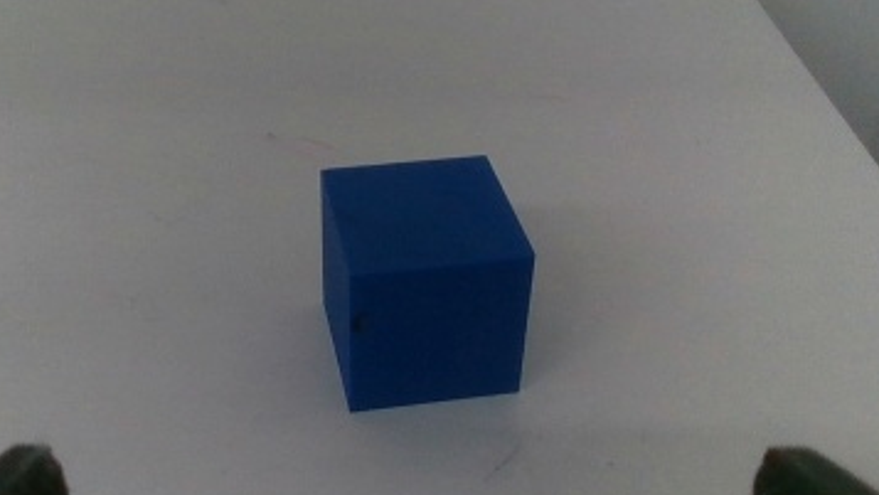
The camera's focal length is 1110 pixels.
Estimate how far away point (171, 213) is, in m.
0.393
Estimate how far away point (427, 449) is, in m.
0.301
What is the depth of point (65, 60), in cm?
49.3
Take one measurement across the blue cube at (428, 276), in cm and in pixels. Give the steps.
Actual size ≈ 6.8 cm
Endpoints: (418, 163), (440, 401)
Apparent size = √((440 - 418)² + (401 - 163)²) = 239 px
